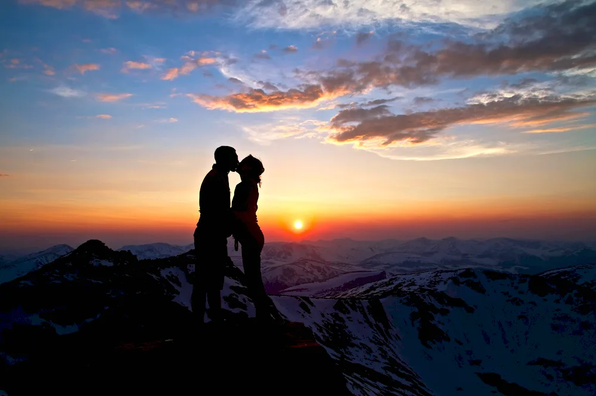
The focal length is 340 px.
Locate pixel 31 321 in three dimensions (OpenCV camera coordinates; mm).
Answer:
(-46568, 21489, 60188)

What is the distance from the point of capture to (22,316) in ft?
200

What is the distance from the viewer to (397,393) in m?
76.4

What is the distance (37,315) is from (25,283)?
31.4 ft

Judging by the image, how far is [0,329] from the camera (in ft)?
189

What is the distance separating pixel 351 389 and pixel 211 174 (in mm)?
59096

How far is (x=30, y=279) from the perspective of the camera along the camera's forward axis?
70062 millimetres

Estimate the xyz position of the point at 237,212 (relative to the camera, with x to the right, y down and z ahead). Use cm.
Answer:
(-151, 37, 862)

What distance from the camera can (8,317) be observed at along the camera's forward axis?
60.3 meters

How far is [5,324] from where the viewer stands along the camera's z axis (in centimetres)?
5869

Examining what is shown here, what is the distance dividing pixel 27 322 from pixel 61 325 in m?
5.08

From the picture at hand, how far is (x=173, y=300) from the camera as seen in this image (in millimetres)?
77875

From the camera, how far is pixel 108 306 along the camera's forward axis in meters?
66.8

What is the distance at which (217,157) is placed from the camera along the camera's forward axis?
27.7 ft

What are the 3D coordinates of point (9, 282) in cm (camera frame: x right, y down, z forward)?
(-5820, 1715, 6962)
